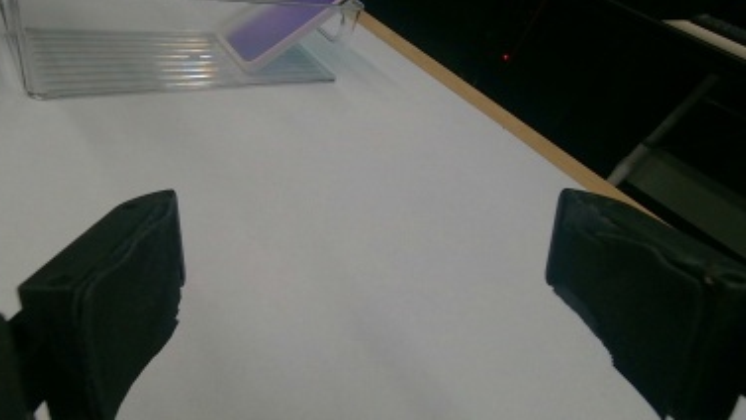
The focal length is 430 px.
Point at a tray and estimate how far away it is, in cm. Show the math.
Position in the image: (145, 54)
Opposite edges: (2, 21), (355, 21)
Size in pixels = 355 - 2 = 353 px
True size ≈ 25.4 cm
Depth = focal length * true size / size in pixels = 430 * 25.4 / 353 = 30.9 cm
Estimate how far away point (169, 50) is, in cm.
35.7
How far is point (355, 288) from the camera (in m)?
0.23
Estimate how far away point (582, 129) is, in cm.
152.8
